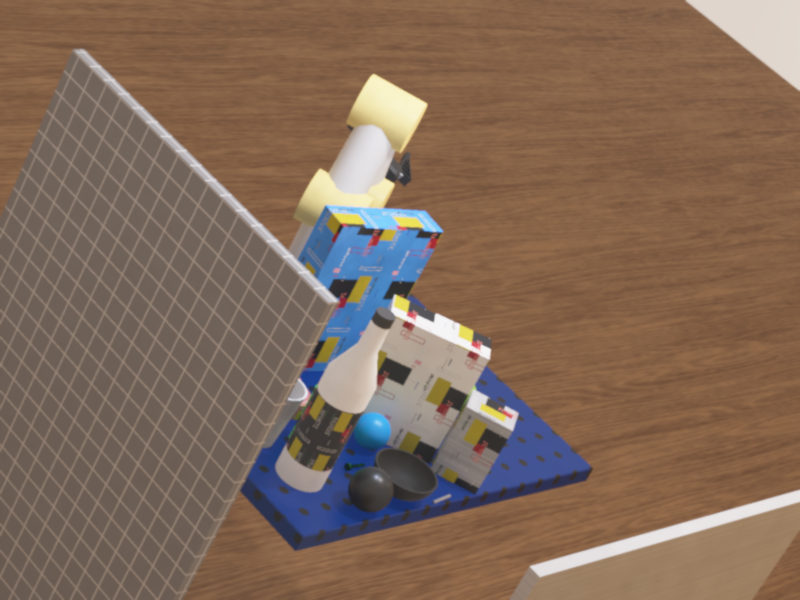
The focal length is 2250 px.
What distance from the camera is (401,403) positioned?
11.268 ft

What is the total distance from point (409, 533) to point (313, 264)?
125.9 cm

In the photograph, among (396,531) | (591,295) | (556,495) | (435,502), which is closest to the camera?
(435,502)

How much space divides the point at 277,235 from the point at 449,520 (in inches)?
39.66

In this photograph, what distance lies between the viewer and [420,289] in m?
5.46

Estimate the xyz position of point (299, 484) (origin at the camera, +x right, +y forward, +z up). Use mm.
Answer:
(-145, 3255, -267)

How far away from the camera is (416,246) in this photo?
349.2 cm

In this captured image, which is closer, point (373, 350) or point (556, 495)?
point (373, 350)

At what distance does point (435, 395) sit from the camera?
342.3 centimetres

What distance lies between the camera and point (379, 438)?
3403 mm

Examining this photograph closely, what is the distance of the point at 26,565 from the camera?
3.20 metres

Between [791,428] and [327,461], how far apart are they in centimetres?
273.2

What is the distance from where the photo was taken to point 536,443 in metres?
3.68

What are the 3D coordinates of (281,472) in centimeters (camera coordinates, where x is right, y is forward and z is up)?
(-17.2, 326.2, -25.0)

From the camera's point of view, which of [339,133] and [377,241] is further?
[339,133]

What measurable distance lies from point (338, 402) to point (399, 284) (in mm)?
393

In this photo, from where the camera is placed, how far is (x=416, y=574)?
174.86 inches
